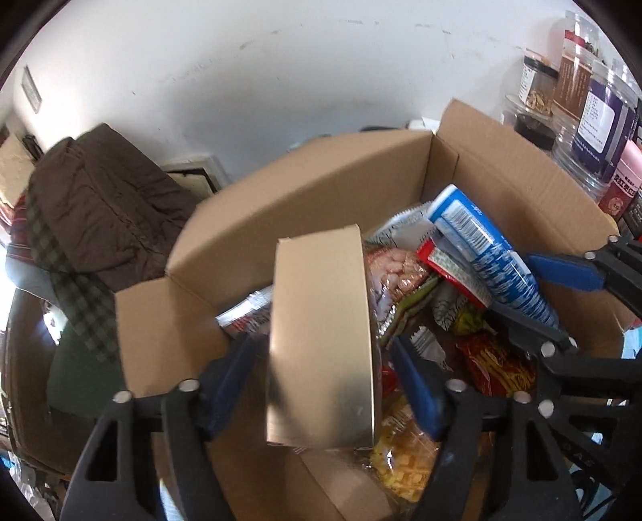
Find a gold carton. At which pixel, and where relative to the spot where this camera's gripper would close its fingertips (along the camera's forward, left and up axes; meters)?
[321, 341], offset (-0.035, -0.001, 0.007)

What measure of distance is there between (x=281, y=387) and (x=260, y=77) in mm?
507

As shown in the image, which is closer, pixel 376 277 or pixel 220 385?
pixel 220 385

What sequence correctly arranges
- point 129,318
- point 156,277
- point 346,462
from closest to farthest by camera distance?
point 129,318, point 346,462, point 156,277

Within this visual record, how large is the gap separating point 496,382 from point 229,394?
0.162 meters

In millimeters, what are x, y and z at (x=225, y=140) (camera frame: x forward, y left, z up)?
(532, 241, 333)

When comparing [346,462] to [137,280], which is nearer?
[346,462]

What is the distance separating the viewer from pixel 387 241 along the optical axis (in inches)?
7.36

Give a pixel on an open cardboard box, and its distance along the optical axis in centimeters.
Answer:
(321, 192), 16.3 centimeters

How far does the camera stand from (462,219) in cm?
11.4

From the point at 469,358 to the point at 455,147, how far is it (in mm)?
162

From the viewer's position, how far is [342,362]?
90 millimetres

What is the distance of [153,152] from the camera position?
0.641 meters

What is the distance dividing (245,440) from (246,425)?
12mm

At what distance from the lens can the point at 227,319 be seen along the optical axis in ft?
0.600

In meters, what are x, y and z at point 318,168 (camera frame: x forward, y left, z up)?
(0.168, 0.001, 0.075)

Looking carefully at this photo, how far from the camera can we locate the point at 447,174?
0.185m

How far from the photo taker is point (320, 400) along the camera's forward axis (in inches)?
3.35

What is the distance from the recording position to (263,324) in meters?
0.170
